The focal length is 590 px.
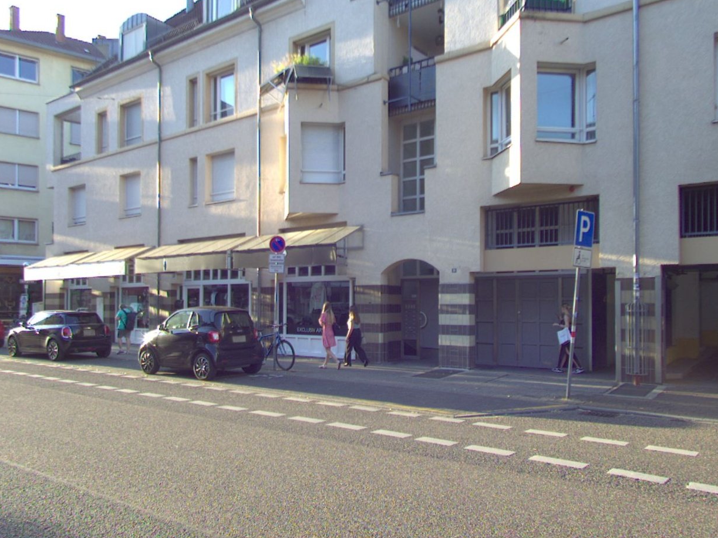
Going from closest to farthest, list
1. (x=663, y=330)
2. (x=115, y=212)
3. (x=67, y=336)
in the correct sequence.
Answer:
(x=663, y=330) < (x=67, y=336) < (x=115, y=212)

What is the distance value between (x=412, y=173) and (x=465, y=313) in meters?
5.11

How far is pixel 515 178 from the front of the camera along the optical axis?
12.6m

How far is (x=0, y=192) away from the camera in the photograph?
3238cm

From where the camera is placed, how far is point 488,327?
1518 centimetres

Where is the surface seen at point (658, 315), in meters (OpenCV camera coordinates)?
(5.79, 0.89, 11.64)

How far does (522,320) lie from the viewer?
48.2ft

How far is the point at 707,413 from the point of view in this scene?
8.83 meters

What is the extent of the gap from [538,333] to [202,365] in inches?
315

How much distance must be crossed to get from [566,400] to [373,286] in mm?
6452

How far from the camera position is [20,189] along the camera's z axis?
3312cm

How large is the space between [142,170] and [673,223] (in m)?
17.6

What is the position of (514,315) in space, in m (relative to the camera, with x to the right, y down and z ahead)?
(3.87, 1.15, 14.84)

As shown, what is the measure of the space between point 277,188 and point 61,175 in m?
13.2

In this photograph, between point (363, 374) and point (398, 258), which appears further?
point (398, 258)

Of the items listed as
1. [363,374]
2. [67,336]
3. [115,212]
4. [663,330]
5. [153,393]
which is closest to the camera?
[153,393]

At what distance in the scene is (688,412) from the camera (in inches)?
357

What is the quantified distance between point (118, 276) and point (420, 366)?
11409 millimetres

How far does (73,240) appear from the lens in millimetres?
24431

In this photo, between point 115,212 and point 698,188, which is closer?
point 698,188

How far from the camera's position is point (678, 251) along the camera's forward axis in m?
11.6

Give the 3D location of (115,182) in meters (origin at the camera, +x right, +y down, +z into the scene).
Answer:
(-9.58, -3.33, 22.73)

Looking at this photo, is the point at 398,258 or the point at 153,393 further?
the point at 398,258
